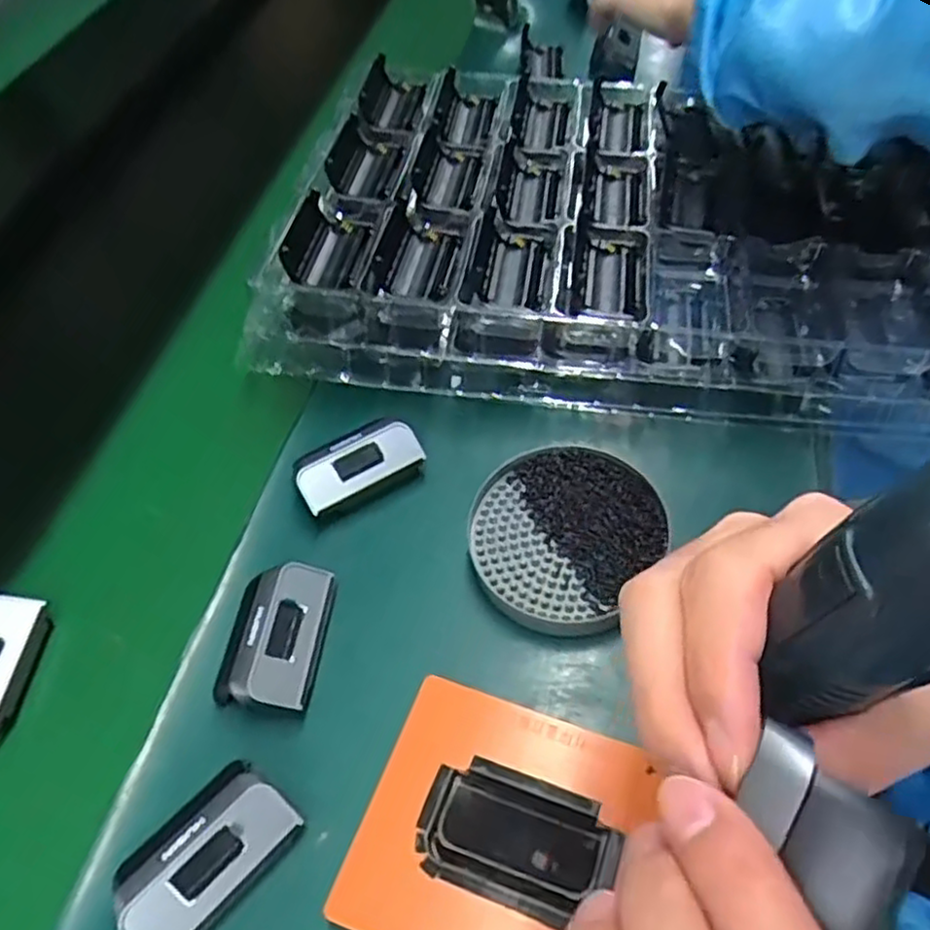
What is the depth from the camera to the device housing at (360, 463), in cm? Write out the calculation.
Opposite edges: (298, 493), (415, 435)
Physical size parallel to the image plane ≈ 8.1 cm
Apparent size = √((415 - 298)² + (493 - 435)²) = 131 px
Focal length ≈ 710 px
Depth = focal length · physical size / apparent size = 710 · 8.1 / 131 = 43.9 cm
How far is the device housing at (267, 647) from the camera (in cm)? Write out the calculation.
Opposite edges: (297, 562), (261, 707)
Physical size parallel to the image plane ≈ 8.0 cm
Apparent size = √((297 - 261)² + (707 - 562)²) = 149 px
Depth = focal length · physical size / apparent size = 710 · 8.0 / 149 = 38.1 cm
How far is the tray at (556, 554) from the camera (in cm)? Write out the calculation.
Opposite edges: (467, 542), (670, 542)
Physical size parallel to the image plane ≈ 11.9 cm
Apparent size = 670 - 467 = 203 px
Depth = focal length · physical size / apparent size = 710 · 11.9 / 203 = 41.6 cm
